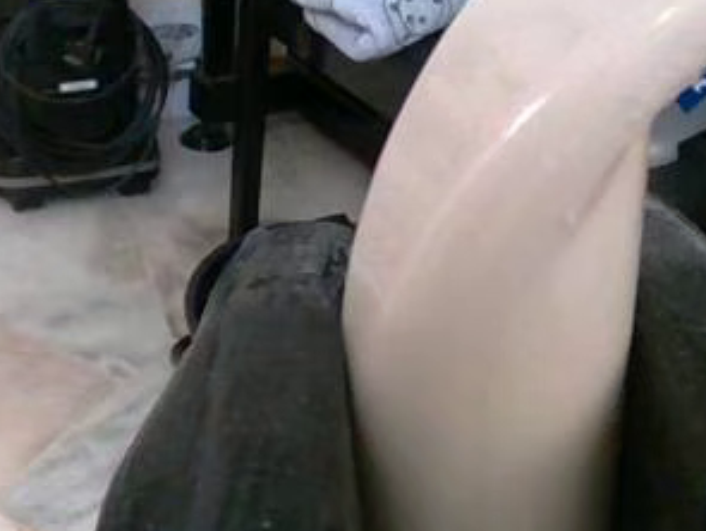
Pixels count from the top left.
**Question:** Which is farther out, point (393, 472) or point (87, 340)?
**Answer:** Of point (393, 472) and point (87, 340), the camera is farther from point (87, 340).

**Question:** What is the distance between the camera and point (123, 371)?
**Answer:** The depth of point (123, 371) is 1.135 m.

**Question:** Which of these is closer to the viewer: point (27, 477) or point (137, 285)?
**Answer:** Comparing how far point (27, 477) and point (137, 285) are from the camera, the nearer is point (27, 477).

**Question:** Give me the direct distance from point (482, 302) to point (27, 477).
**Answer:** The real-world distance between point (482, 302) and point (27, 477) is approximately 1.017 m.

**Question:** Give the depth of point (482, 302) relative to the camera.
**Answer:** The estimated depth of point (482, 302) from the camera is 0.060 m.

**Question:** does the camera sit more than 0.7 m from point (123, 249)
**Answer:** yes

